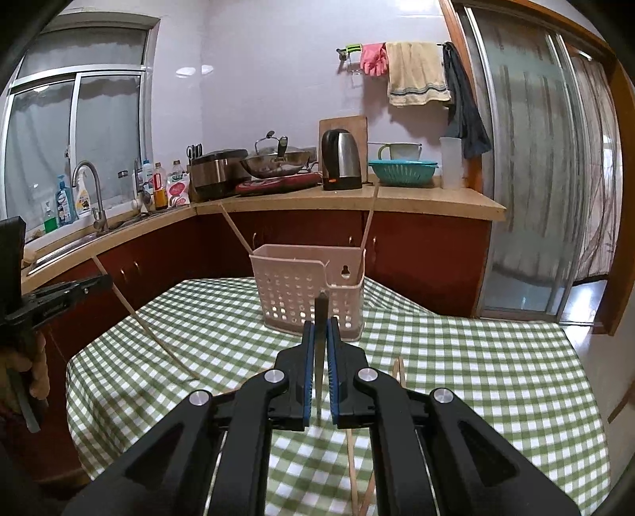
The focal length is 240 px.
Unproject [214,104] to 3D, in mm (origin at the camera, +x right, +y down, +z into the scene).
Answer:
(-740, -1146, 1318)

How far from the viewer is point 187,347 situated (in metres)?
0.391

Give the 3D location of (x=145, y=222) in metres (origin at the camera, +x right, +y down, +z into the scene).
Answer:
(-0.638, -0.164, 0.716)

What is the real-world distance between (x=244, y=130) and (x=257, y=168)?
605 mm

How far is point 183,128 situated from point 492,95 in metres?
1.901

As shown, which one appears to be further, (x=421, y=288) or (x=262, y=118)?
(x=262, y=118)

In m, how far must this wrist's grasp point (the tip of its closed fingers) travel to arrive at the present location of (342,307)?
0.243

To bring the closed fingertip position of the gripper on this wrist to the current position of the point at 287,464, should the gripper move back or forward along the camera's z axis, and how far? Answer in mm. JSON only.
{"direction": "forward", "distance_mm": 69}

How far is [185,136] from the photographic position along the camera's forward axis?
1333mm

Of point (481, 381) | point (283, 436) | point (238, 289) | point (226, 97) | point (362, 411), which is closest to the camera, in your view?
point (362, 411)

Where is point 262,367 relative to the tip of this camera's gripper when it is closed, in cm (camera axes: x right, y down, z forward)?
(-8.9, 11.9, 21.9)

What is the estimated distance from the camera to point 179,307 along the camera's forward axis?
526 mm

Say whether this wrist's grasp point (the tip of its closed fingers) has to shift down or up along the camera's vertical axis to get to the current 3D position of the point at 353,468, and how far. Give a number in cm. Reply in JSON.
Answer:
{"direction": "down", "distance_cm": 17.4}

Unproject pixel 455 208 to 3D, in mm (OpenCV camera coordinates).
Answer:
(347, -151, 542)

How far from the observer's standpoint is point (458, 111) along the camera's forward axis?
0.761 meters

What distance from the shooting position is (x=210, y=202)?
3.278 feet

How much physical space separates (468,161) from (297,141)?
35.23 inches

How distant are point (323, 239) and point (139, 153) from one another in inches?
57.81

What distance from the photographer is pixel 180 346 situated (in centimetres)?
39.3

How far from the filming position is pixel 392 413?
5.6 centimetres

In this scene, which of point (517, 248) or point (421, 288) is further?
point (517, 248)

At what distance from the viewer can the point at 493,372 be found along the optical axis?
27.3 centimetres

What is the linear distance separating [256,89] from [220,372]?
152.7 centimetres

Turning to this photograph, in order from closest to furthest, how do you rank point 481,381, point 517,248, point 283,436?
point 283,436 → point 481,381 → point 517,248

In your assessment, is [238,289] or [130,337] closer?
[130,337]

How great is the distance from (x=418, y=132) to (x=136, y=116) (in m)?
1.759

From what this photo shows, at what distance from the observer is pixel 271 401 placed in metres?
0.068
